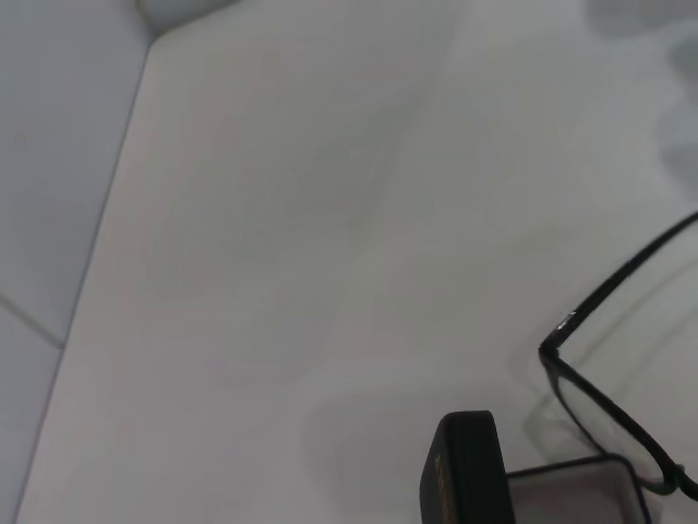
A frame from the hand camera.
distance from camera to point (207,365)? 39.6 cm
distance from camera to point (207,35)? 62.3 cm
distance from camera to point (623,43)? 41.0 cm
